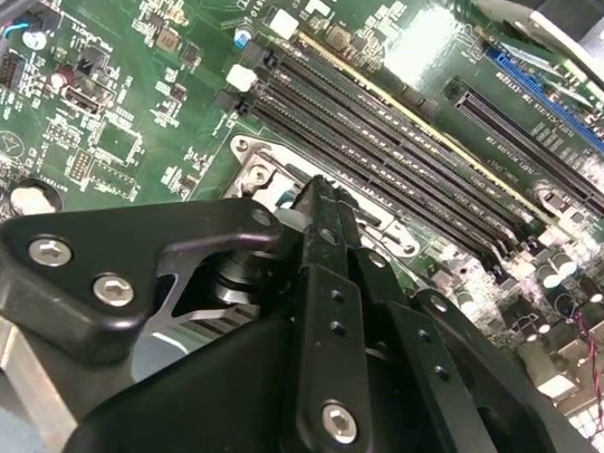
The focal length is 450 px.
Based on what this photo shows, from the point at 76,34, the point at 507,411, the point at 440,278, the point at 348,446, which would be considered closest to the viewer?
the point at 348,446

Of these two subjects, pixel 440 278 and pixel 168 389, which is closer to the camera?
pixel 168 389

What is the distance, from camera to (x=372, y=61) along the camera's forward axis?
0.555 ft

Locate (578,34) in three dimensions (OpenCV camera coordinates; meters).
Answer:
(0.062, -0.043, 0.099)

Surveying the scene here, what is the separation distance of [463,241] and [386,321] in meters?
0.128

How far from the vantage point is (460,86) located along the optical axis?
0.555 ft

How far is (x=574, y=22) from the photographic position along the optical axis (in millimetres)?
99

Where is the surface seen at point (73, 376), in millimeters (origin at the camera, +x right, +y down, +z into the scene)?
(-34, 22, 64)

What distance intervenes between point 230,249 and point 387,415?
48 mm

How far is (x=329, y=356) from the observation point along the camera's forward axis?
74 millimetres

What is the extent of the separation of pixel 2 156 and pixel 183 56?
0.098 meters

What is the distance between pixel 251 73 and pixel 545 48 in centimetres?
9.1

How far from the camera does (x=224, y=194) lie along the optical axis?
19.7 cm

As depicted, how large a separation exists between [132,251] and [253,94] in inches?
4.27

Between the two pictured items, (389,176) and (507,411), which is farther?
(389,176)

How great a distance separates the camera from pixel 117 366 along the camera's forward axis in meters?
0.069

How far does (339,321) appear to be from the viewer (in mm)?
84

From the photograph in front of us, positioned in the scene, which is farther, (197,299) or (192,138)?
(192,138)

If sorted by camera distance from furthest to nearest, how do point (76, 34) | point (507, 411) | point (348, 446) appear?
point (76, 34) > point (507, 411) > point (348, 446)

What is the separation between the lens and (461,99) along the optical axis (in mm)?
166

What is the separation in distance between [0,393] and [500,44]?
0.519 feet

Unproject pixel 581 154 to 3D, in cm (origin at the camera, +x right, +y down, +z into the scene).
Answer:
(11.8, -3.0, 18.8)

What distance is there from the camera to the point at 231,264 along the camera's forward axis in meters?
0.105
